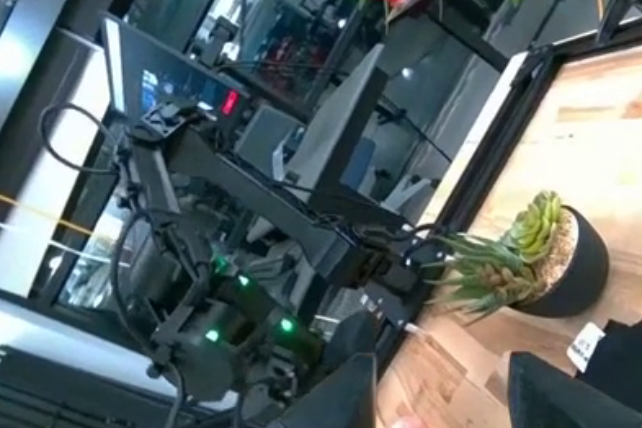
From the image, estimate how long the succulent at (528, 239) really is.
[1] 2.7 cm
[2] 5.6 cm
[2]
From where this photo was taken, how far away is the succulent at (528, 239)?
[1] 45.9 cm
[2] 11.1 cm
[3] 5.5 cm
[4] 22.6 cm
[1]
